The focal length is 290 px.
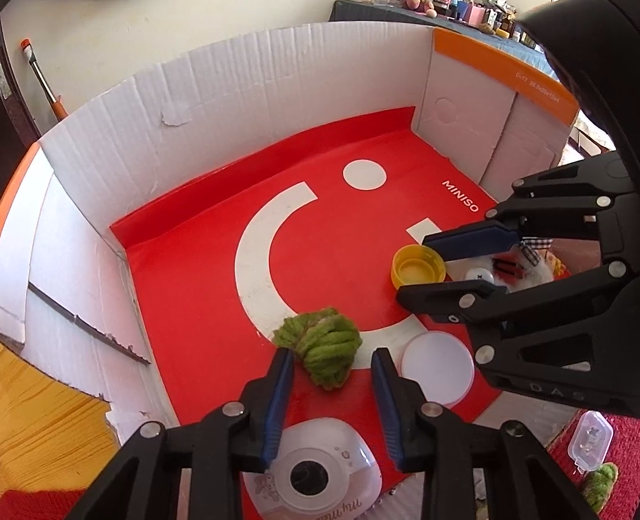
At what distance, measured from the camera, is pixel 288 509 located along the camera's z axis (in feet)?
0.23

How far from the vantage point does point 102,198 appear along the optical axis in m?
0.13

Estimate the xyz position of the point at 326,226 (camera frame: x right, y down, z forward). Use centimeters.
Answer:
(0.4, -2.1, 17.8)

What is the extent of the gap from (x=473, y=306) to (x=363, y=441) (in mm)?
67

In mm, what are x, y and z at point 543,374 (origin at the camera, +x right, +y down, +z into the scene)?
(63, 31, 57)

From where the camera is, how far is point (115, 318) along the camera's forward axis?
0.12 m

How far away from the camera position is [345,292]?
5.99 inches

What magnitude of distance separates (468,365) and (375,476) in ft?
0.22

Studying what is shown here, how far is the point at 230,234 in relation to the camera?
0.571ft

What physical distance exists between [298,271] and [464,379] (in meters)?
0.10

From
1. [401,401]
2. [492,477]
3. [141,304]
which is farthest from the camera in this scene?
[141,304]

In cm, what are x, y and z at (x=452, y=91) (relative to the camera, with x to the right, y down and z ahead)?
(10.3, -13.7, 18.2)

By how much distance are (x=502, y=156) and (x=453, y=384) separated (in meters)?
0.17

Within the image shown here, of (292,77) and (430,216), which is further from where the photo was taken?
(430,216)

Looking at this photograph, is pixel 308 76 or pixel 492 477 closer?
pixel 492 477

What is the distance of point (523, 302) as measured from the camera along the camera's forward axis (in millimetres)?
77

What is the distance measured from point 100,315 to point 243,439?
0.10 m

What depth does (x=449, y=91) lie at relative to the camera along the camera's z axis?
184mm

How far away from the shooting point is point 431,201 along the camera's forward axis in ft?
0.62

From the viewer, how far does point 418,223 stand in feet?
0.58

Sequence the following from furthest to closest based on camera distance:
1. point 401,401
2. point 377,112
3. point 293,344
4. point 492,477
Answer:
point 377,112 > point 293,344 > point 401,401 > point 492,477

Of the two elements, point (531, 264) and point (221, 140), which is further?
point (221, 140)

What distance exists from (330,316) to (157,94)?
0.483 ft
